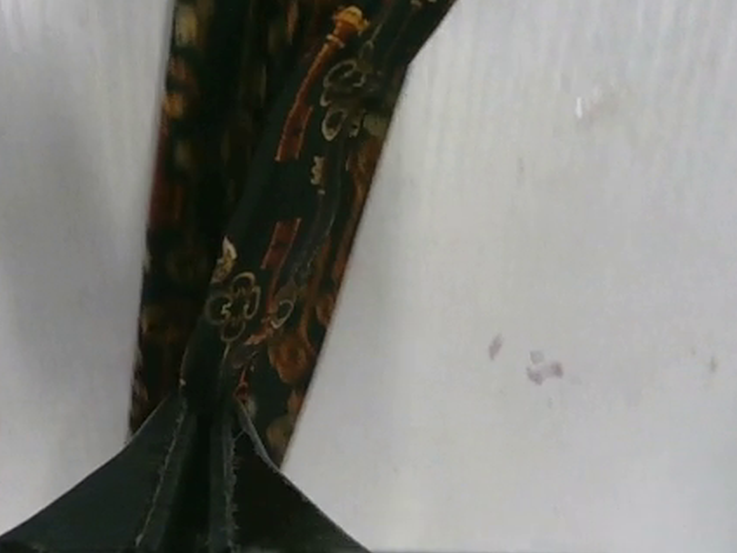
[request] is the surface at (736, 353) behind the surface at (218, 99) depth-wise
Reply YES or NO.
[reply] YES
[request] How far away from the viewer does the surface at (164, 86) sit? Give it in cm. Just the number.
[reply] 13.2
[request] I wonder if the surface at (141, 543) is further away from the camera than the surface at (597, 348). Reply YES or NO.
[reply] NO
